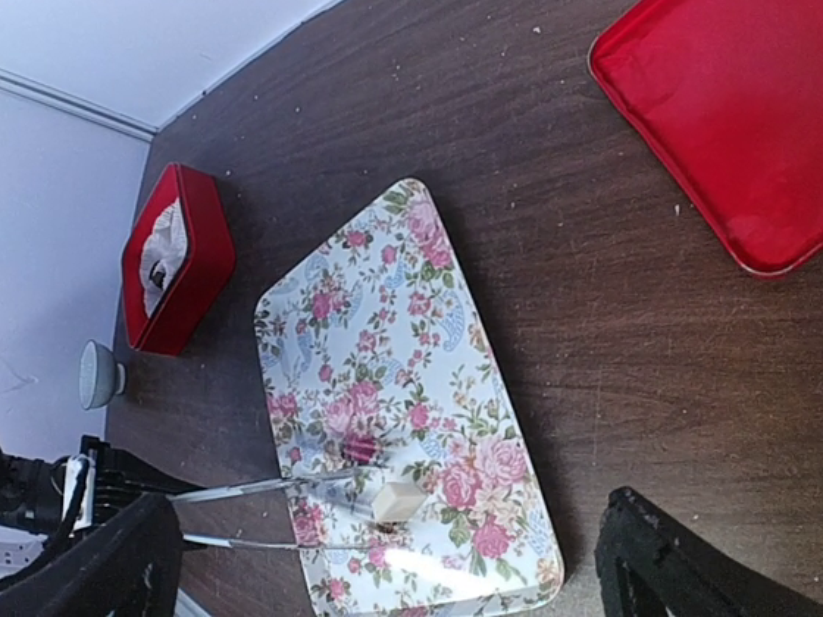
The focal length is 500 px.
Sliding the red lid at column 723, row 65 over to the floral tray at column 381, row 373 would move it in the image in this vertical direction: down.
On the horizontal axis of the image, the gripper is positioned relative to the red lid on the left.
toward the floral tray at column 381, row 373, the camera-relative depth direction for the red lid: farther
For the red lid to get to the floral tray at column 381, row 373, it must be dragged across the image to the left.
